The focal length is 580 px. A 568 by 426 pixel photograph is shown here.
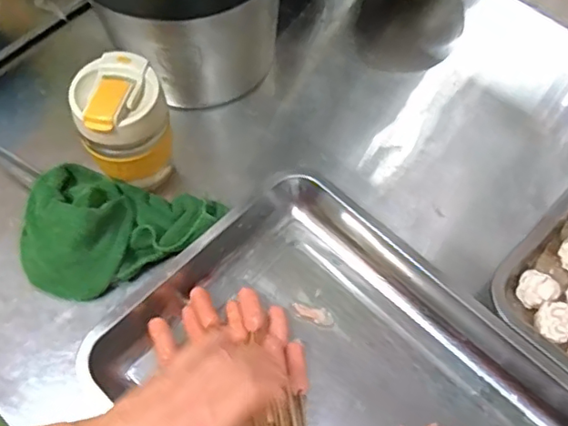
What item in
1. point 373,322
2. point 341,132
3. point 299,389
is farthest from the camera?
point 341,132

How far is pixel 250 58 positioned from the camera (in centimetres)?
65.5

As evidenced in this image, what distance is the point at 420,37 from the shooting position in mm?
799

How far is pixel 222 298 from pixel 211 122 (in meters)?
0.220

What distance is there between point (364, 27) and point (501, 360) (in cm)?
48.3

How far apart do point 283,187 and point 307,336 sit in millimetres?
147

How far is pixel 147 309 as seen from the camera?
20.09 inches

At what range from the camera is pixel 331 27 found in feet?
2.610

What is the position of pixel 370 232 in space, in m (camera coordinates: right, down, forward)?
(0.087, 0.020, 0.576)

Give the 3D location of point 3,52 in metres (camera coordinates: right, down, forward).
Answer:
(-0.331, -0.188, 0.691)

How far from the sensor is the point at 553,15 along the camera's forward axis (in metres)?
0.663

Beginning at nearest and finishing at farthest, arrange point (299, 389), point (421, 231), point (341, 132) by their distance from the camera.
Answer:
1. point (299, 389)
2. point (421, 231)
3. point (341, 132)

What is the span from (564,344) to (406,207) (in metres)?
0.200

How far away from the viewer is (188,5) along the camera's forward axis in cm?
53.2

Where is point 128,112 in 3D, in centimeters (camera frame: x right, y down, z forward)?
(-13.6, -8.7, 51.1)

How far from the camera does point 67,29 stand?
2.404ft

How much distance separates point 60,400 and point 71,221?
0.163m

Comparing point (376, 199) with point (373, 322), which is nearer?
point (373, 322)

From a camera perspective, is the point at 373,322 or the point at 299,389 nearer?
the point at 299,389

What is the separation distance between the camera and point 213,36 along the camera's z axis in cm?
60.1

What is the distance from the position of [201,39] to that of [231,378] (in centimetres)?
36.1

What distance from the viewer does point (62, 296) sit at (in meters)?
0.541

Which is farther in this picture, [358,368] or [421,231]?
[421,231]
